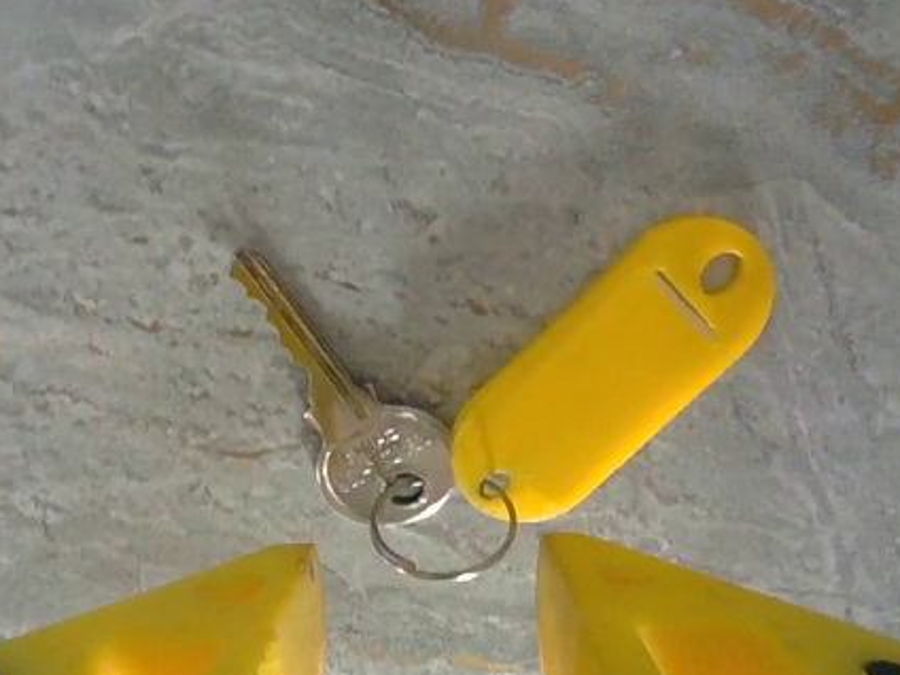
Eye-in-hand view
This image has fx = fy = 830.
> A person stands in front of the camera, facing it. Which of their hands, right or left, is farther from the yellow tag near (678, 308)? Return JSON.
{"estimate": "right"}
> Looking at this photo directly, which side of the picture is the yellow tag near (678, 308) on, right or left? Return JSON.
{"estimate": "right"}
